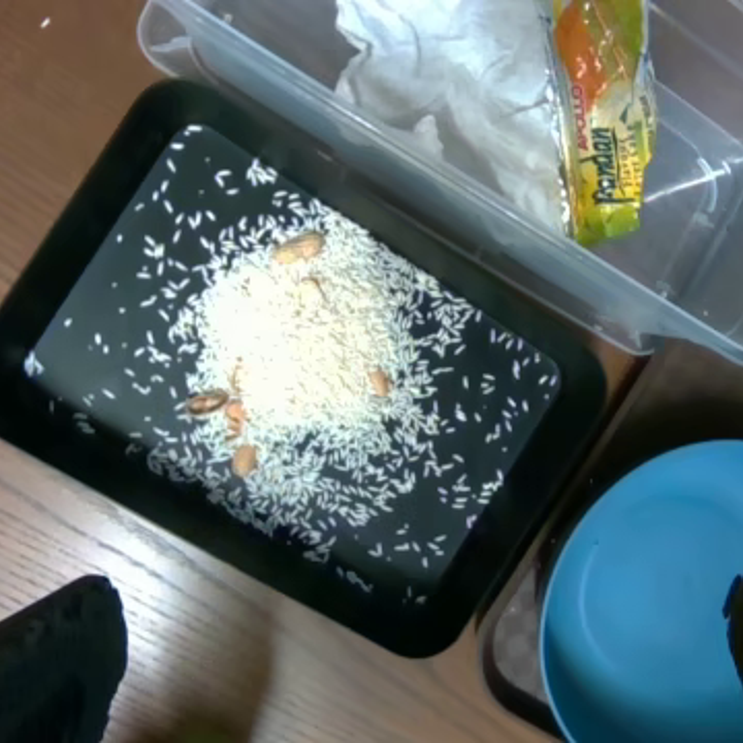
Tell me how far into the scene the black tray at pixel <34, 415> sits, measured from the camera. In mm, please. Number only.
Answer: 338
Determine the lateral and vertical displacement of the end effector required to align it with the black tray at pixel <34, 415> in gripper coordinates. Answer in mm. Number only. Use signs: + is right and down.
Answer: -197, 96
